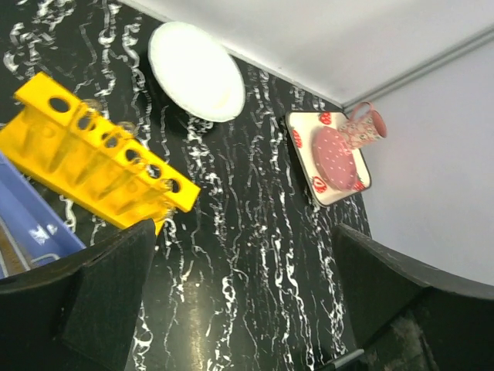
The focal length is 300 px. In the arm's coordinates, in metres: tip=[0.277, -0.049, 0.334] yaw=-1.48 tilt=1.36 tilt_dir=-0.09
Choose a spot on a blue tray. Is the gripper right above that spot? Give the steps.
Blue tray: pixel (36, 228)
Going straight down, the gripper lands at: (78, 283)
Error right in the picture ≈ -0.061 m
Error up in the picture ≈ 0.057 m
Picture right, in the arm's axes = (cos(yaw), sin(yaw)) = (cos(-1.48), sin(-1.48)) = (0.091, -0.996)
Picture up, in the arm's axes = (-sin(yaw), cos(yaw)) = (0.996, 0.091)
Move = error right * picture right + error up * picture up = -0.061 * (0.091, -0.996) + 0.057 * (0.996, 0.091) = (0.051, 0.066) m
Target = tip + move = (0.277, -0.049) + (0.051, 0.066) = (0.328, 0.017) m
Length of the move = sqrt(0.051^2 + 0.066^2) = 0.083 m
Lined up (within 0.02 m)? 0.083 >= 0.02, so no
